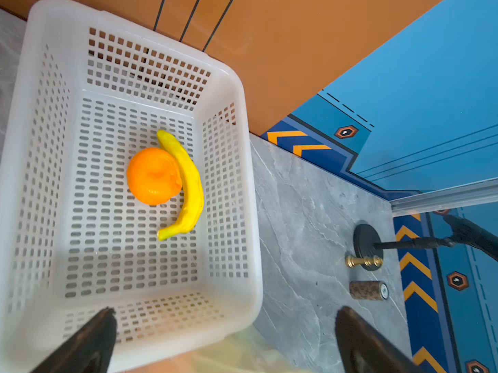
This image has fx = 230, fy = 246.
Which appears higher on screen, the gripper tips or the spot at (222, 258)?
The spot at (222, 258).
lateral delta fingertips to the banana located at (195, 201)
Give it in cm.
Left 5.1 cm.
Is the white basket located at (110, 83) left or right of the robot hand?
Left.
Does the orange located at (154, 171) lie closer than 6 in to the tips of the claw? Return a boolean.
False
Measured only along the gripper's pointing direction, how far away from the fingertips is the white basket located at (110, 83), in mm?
About 308 mm.
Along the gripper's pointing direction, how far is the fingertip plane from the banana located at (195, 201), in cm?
About 24.6 cm.
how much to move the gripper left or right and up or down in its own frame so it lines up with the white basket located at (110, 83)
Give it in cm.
Left 17.3 cm, up 6.6 cm.
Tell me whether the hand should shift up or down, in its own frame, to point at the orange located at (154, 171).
Down.
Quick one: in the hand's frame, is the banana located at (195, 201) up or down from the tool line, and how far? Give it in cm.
Down 8.6 cm.
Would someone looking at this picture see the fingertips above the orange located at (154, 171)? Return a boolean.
False.
